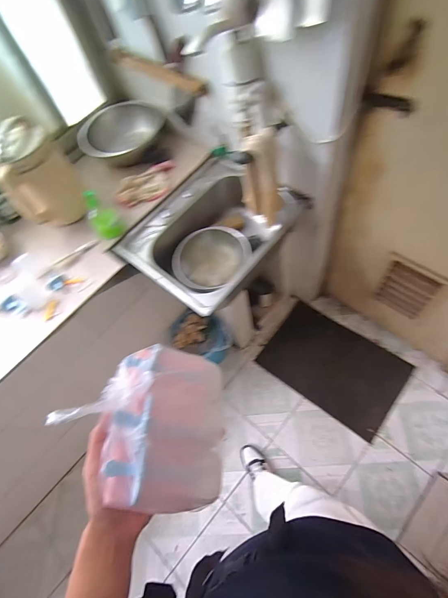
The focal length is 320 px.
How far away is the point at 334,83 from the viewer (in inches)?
25.76

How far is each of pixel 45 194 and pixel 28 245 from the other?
0.615 ft

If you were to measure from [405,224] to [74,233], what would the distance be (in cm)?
102.0

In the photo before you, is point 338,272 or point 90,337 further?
point 338,272

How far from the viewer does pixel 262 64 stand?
718 millimetres

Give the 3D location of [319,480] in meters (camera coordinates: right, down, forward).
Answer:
(0.348, 0.666, 1.163)

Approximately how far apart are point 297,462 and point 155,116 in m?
1.356

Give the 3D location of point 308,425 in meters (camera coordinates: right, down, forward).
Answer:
(0.335, 0.505, 1.265)

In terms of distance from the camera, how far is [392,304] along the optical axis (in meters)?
1.184

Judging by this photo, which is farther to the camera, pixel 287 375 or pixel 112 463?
pixel 287 375

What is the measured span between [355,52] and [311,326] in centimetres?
99.8

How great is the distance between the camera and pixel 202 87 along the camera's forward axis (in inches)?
35.23

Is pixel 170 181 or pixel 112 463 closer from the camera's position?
pixel 112 463

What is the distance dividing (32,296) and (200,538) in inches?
39.90

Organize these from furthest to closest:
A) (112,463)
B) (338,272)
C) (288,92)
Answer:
(338,272)
(288,92)
(112,463)

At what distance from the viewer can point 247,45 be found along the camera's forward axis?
69.6cm

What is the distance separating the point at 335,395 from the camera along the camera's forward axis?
1314 mm

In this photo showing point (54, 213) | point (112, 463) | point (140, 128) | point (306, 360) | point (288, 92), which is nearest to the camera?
point (112, 463)

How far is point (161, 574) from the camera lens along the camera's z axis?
1.151m

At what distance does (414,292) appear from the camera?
1056 millimetres

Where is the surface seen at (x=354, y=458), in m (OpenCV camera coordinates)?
(0.489, 0.600, 1.192)

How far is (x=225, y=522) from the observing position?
116.8 centimetres

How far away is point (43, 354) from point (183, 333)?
53.3 cm
